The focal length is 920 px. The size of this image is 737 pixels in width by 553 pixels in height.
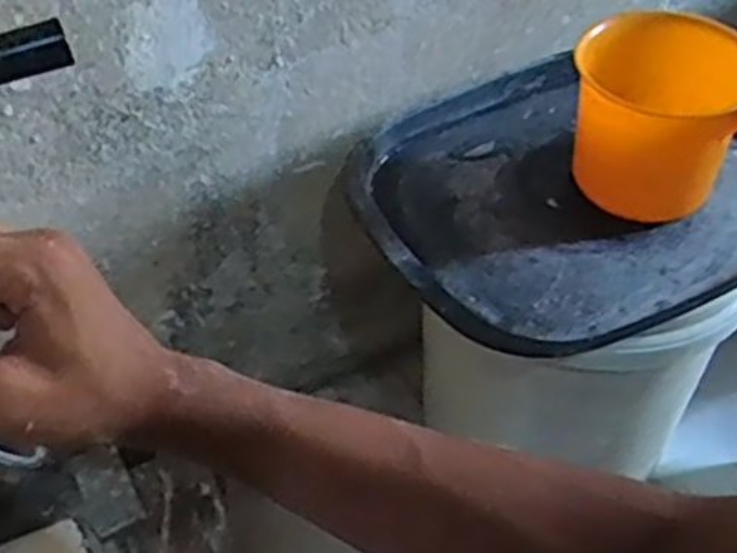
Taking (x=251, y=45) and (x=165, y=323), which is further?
(x=165, y=323)

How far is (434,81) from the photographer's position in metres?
0.82

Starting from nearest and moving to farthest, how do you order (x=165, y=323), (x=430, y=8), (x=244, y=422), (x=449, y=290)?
(x=244, y=422) < (x=449, y=290) < (x=430, y=8) < (x=165, y=323)

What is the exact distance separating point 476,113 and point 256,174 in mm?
202

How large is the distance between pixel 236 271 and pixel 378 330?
0.22m

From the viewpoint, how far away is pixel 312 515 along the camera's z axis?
1.342ft

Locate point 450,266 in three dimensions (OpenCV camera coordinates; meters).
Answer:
(0.064, -0.007, 0.704)

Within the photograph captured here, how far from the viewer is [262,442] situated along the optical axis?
0.39m

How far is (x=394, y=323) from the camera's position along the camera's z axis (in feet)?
3.35

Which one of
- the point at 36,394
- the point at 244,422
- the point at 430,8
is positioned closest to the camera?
the point at 36,394

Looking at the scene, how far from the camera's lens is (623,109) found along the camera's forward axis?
2.085 ft

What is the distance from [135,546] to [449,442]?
53.8 cm

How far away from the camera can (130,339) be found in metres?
0.38

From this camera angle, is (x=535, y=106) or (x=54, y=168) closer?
(x=54, y=168)

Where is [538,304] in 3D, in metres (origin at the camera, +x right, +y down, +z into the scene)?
(0.128, 0.021, 0.683)

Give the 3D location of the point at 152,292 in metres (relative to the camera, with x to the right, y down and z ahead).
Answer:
(-0.194, 0.014, 0.837)

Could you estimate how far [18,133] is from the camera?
2.200 feet

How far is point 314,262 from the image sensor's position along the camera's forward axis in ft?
3.02

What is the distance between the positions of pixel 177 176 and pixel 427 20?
24.9 cm

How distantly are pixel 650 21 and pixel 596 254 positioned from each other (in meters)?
0.19

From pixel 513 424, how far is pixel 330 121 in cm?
31.7

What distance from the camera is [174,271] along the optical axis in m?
0.83

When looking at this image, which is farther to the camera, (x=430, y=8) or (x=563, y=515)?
(x=430, y=8)
